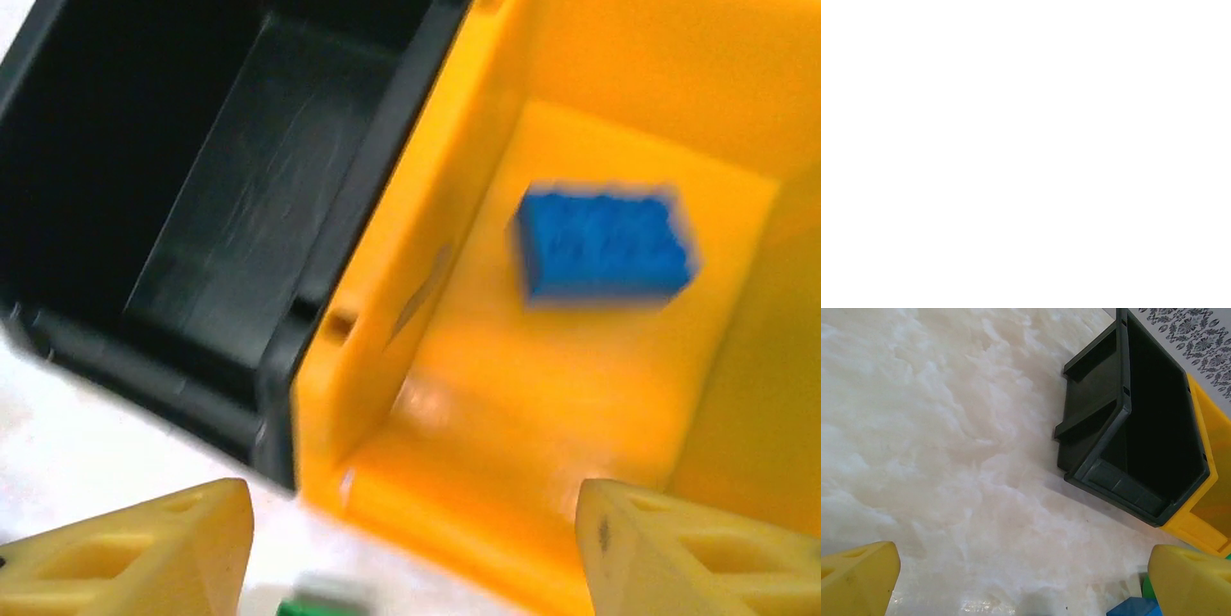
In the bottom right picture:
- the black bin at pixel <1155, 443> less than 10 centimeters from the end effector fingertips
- No
